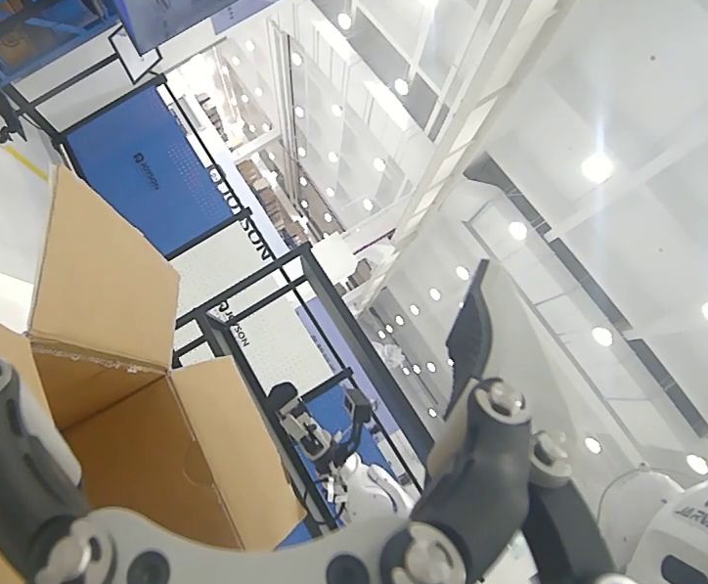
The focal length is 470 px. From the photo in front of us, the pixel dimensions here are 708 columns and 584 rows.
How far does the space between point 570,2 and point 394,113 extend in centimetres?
219.8

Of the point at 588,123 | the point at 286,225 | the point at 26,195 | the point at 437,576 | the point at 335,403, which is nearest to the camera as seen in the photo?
the point at 437,576

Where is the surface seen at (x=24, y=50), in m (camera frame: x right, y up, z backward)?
(-2.095, 1.561, -2.502)

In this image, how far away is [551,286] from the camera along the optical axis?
6451mm

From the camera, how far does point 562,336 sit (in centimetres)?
638.3

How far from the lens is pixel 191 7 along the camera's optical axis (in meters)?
2.683

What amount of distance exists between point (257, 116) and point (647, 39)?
4.220 metres

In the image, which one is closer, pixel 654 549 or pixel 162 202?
pixel 654 549

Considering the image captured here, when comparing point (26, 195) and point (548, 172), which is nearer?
point (26, 195)

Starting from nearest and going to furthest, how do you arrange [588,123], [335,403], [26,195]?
[26,195] → [335,403] → [588,123]

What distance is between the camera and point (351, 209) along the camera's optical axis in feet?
22.445

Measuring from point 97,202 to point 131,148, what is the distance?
3.686 metres

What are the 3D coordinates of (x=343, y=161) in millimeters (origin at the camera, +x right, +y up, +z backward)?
(-131, 1852, -6682)

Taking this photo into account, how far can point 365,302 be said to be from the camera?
713.0cm

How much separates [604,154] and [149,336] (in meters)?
5.649

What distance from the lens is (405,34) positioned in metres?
5.156

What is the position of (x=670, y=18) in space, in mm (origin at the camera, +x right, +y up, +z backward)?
(2602, 2240, -4069)

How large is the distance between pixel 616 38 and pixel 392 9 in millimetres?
2146

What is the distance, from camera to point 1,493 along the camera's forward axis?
62 millimetres

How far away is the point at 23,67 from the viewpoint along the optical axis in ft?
8.472

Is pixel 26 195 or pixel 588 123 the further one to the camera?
pixel 588 123

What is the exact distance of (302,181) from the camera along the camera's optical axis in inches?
256.34

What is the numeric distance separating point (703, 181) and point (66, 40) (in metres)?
5.383
